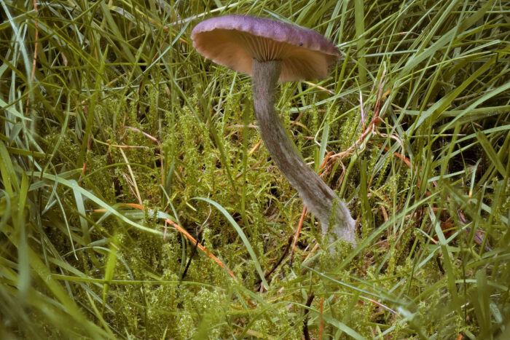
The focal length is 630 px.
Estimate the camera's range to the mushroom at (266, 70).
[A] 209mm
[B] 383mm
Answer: A
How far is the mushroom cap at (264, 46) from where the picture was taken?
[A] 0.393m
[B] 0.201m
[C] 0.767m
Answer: B
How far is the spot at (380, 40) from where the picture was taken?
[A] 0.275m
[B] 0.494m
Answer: A
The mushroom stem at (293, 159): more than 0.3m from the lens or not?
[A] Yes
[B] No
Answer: B
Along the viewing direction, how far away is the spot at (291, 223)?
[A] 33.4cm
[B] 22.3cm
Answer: B
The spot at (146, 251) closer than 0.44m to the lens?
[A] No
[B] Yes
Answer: B
